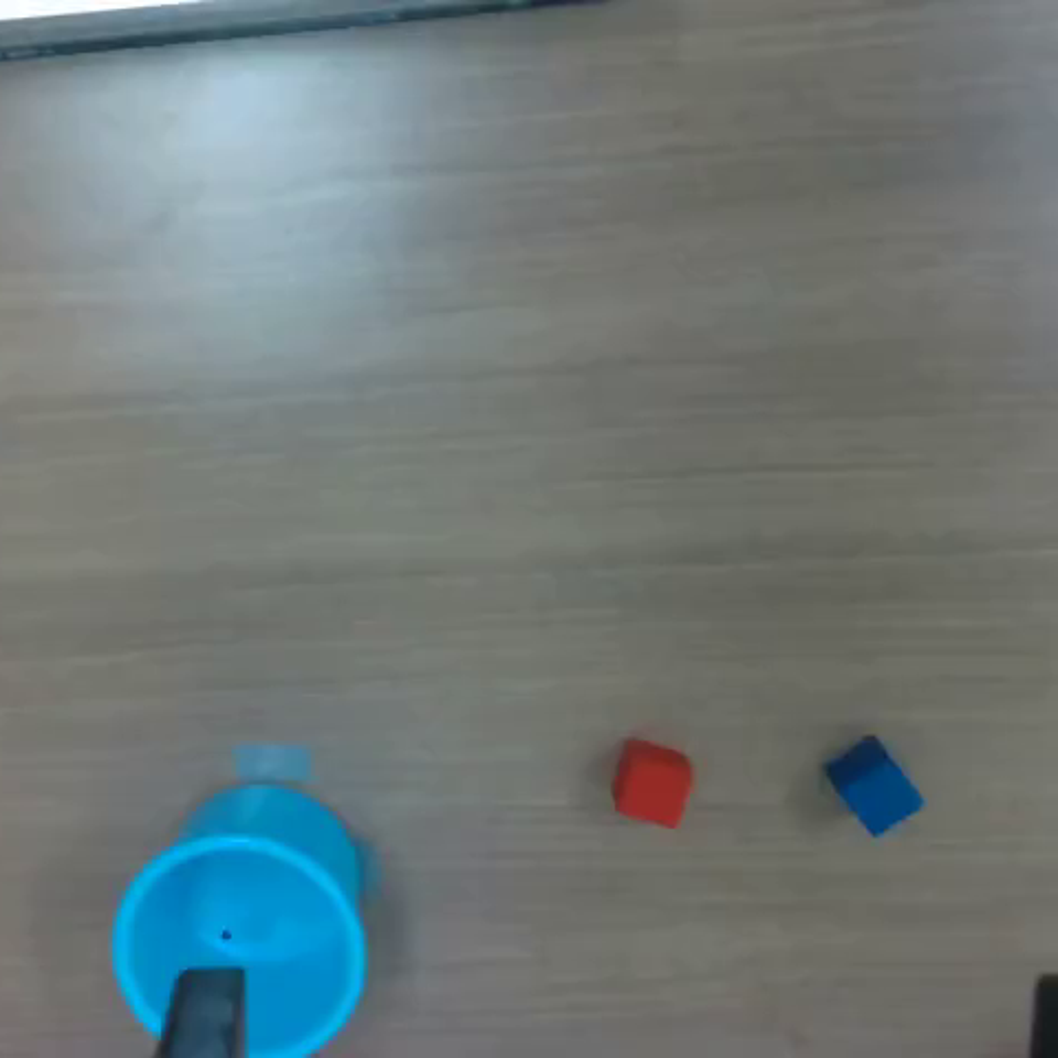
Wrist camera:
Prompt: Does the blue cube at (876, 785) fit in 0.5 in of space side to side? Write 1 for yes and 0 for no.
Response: 0

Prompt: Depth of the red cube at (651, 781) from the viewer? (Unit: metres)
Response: 0.549

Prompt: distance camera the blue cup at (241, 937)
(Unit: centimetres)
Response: 60.0

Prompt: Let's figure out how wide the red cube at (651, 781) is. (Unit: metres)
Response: 0.032

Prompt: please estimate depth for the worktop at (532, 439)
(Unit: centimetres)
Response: 54.9

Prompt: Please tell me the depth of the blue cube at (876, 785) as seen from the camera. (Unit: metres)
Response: 0.541

